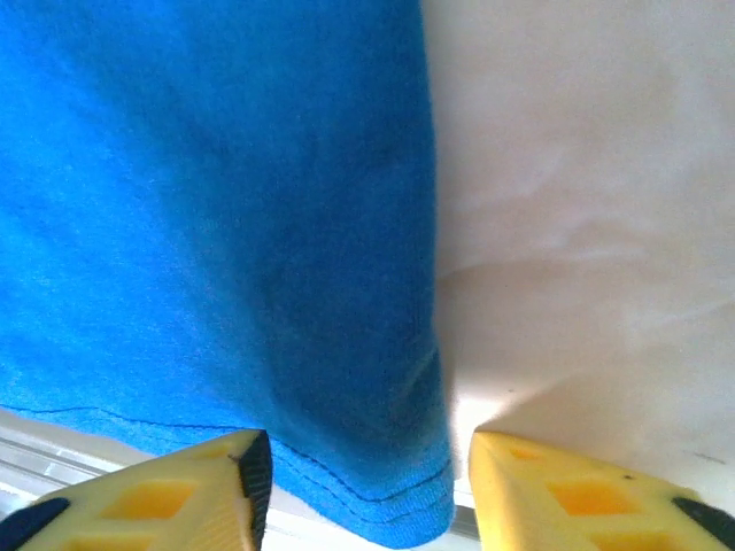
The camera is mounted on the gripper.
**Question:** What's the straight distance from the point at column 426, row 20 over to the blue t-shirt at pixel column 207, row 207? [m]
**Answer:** 0.049 m.

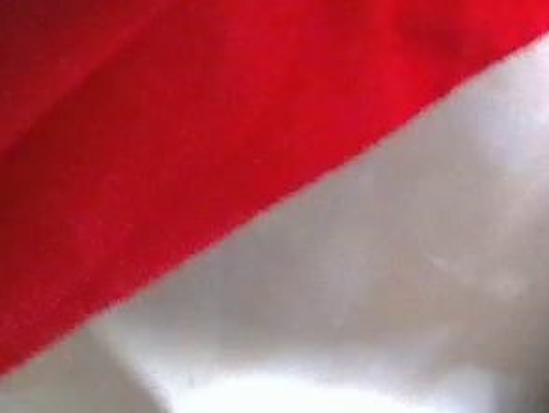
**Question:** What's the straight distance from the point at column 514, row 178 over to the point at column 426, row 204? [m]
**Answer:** 0.012 m.

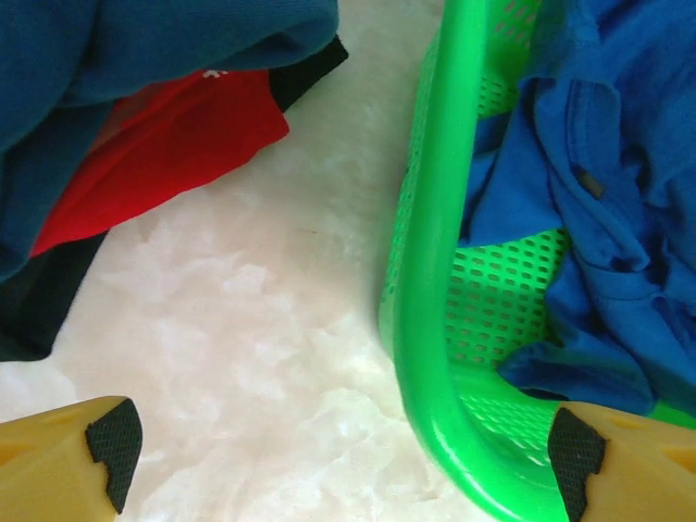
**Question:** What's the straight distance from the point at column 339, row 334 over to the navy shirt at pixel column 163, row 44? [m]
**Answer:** 0.145 m.

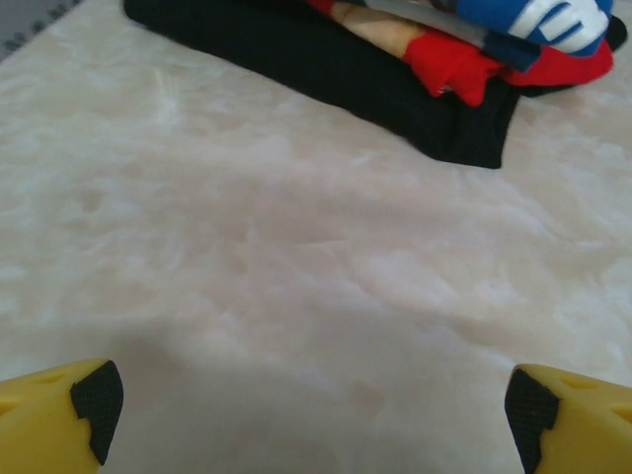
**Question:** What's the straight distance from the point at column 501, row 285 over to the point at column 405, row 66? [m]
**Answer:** 0.122 m.

